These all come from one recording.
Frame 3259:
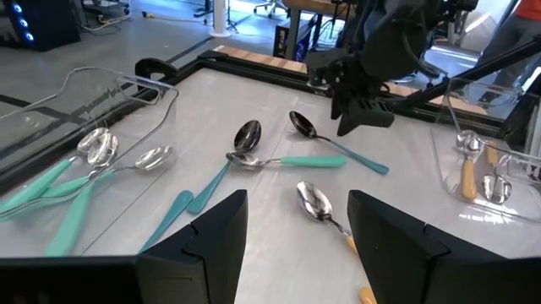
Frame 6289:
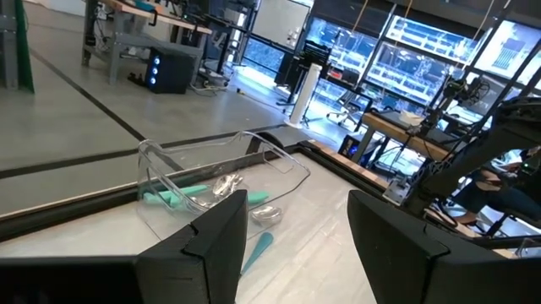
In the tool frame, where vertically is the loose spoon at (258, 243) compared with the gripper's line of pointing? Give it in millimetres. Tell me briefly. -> That's 230 mm down, gripper frame.
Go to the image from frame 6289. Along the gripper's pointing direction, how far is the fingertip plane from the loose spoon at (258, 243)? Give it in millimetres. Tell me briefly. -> About 269 mm along the axis.
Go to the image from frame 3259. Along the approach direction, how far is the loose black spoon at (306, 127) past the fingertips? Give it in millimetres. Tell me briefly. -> Roughly 387 mm ahead of the tips.
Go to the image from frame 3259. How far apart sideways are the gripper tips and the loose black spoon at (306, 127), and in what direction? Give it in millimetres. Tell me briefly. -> My estimate is 48 mm to the right.
